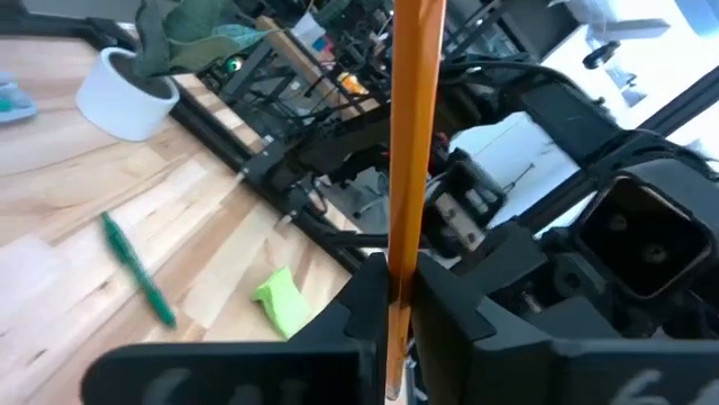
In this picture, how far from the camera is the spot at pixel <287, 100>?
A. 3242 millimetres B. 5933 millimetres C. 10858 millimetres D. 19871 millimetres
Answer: A.
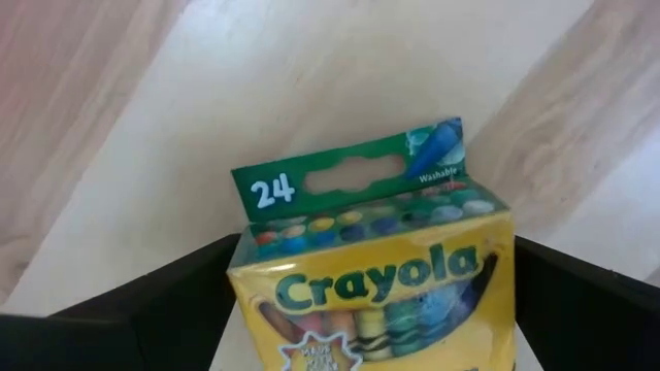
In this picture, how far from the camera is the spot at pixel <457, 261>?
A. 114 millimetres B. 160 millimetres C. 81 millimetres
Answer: C.
